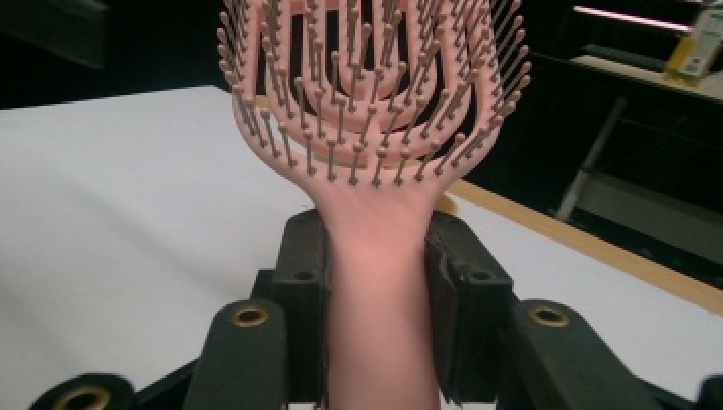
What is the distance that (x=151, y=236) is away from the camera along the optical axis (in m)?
0.291

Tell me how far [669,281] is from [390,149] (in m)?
0.445

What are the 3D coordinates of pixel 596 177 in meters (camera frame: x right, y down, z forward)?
(0.829, -0.096, 1.618)

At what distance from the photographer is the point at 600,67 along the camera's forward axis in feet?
3.620

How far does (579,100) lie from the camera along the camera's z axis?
1.568m

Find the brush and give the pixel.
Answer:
(378, 76)

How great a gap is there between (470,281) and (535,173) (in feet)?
5.789

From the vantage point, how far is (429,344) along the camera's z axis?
87 mm

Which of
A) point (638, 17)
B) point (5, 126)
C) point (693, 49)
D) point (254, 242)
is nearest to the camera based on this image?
point (254, 242)

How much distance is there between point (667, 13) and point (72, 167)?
5.267 ft

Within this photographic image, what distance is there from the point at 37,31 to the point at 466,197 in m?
0.418

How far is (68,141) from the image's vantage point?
1.255ft

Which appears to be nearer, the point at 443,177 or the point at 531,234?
the point at 443,177

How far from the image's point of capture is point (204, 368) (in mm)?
56

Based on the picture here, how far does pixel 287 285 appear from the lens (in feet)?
0.241

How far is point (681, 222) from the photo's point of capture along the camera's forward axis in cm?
152.3

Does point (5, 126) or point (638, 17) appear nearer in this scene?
point (5, 126)

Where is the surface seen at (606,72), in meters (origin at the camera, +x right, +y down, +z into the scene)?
(0.563, -0.306, 1.059)
